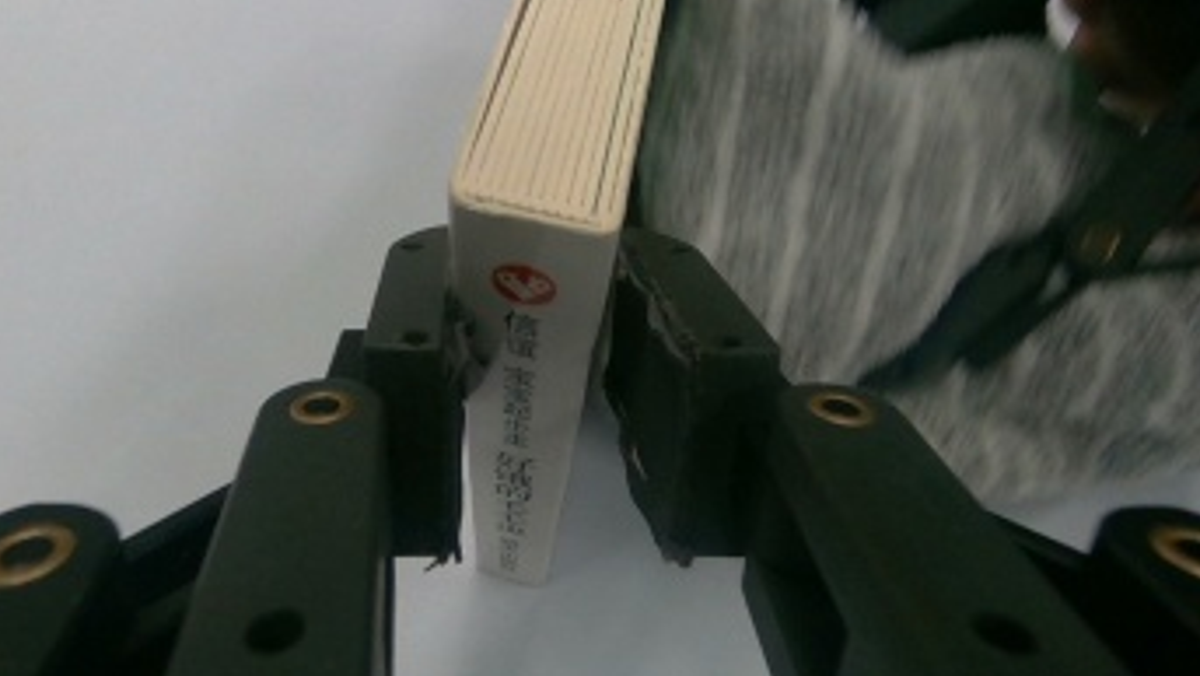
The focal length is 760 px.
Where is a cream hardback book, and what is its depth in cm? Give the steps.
Pixel: (544, 173)
Edges: (451, 203), (616, 236)
Size in the image = sqrt((616 - 451)^2 + (236 - 203)^2) = 168 px
Real size: about 1.7 cm
Depth = focal length * real size / size in the image = 760 * 1.7 / 168 = 7.7 cm
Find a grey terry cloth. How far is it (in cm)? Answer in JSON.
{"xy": [848, 162], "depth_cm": 13.2}
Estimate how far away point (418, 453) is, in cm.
8.5
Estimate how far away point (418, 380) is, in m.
0.082
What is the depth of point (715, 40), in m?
0.131
